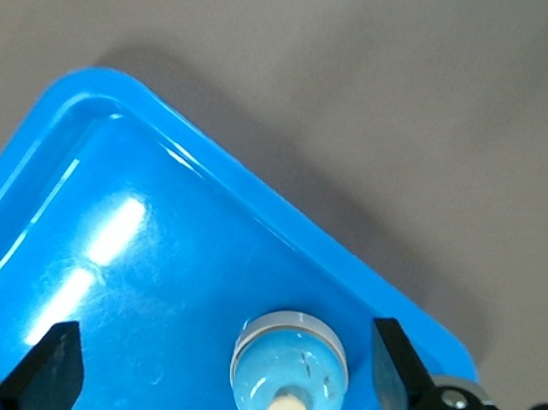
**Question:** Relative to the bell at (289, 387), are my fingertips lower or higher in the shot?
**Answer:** Higher.

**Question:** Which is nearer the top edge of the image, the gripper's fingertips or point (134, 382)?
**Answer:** The gripper's fingertips.

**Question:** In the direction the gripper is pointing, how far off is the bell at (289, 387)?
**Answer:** 7cm.

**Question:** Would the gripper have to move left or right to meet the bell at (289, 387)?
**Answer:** Right.

